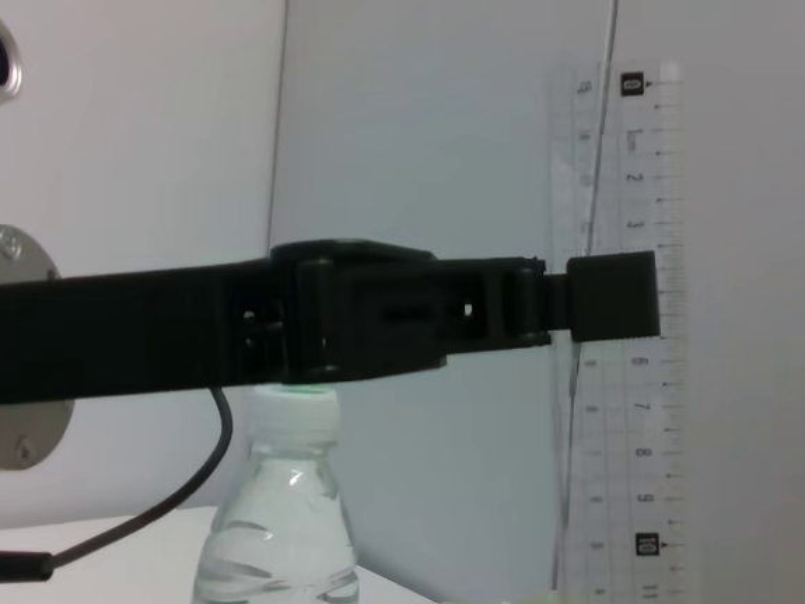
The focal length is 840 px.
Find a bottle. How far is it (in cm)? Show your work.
Position in the image: (275, 592)
Opposite edges: (212, 529), (349, 529)
Size in the image = 349 - 212 = 137 px
Physical size ≈ 4.9 cm
Depth = focal length * physical size / size in the image = 840 * 4.9 / 137 = 30.0 cm
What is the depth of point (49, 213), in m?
0.694
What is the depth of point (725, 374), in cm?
45.5
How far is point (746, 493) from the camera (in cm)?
44.6
